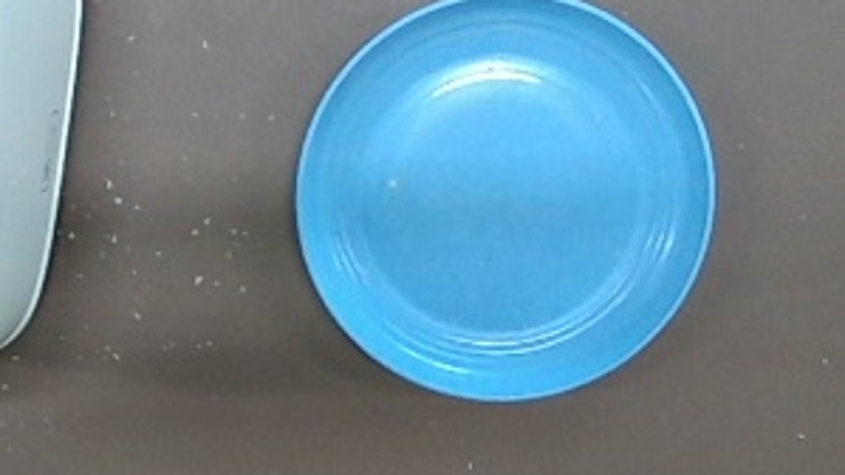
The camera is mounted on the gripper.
What's the distance to the blue plate at pixel (507, 188) from the camera position?
1) 21.1 inches
2) 43.0 inches
3) 10.4 inches
=> 1
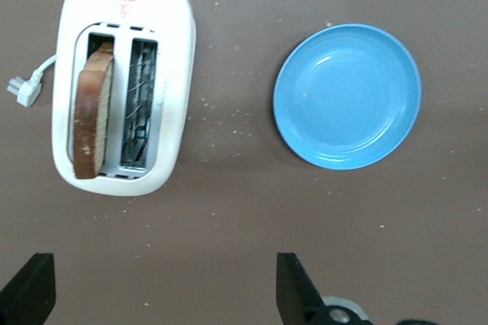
What's the distance to the bread slice at pixel (95, 78) from the camera position?
1) 1.6 inches
2) 6.1 inches
3) 11.8 inches
4) 3.2 inches
=> 3
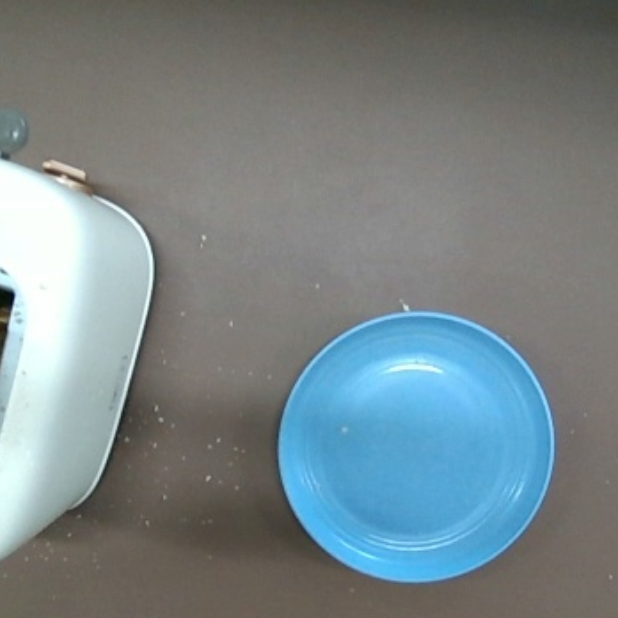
What's the distance to the blue plate at pixel (418, 434) from the camera position?
1) 29.8 inches
2) 20.1 inches
3) 13.6 inches
=> 2
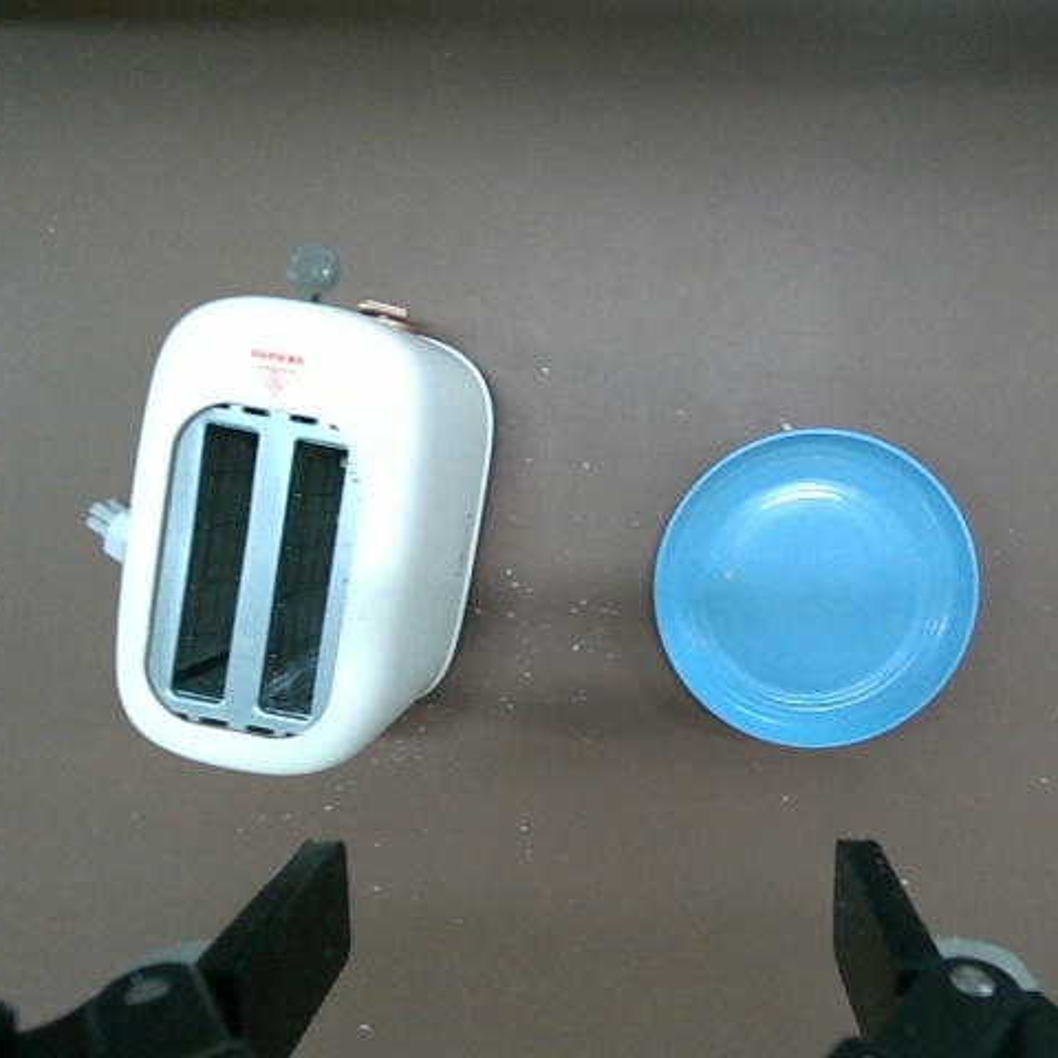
What's the distance to the toaster at pixel (294, 538) from the camera position?
1) 4.0 inches
2) 6.3 inches
3) 10.0 inches
4) 15.8 inches
=> 4
